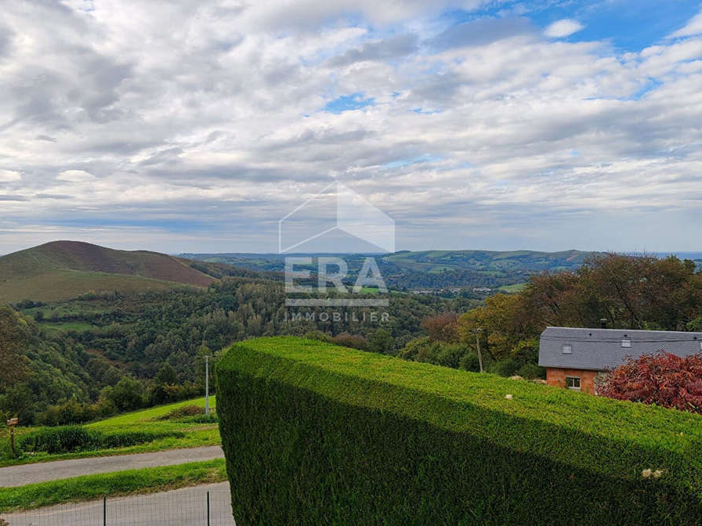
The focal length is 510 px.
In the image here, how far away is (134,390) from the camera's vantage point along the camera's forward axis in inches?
1493

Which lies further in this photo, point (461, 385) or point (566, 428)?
point (461, 385)

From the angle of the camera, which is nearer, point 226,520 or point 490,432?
point 490,432

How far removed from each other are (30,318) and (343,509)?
7886 cm

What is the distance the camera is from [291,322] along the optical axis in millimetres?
70702

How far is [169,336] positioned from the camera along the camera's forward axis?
73.1 m

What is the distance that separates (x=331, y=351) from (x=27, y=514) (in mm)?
9150

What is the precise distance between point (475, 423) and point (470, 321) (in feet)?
124

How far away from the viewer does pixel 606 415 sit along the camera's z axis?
4.14 meters

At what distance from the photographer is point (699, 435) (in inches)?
144

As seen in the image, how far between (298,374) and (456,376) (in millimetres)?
1845

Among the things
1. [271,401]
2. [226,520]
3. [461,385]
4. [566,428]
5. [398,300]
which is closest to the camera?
[566,428]

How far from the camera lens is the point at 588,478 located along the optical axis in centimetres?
359

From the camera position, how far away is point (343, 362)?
20.5 feet

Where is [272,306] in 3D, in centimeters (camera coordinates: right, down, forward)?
(-1221, 677, 7837)

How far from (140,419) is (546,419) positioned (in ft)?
99.7

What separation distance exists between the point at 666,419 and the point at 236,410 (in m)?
5.10

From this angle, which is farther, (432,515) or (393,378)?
(393,378)

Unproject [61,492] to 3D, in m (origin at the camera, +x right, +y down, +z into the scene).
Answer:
(-6.98, 5.55, 12.17)

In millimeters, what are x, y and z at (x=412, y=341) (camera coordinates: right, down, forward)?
(5934, 7658, 49605)

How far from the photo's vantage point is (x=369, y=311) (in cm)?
7700

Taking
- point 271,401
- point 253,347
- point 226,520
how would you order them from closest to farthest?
point 271,401
point 253,347
point 226,520

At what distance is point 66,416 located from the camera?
3200 cm
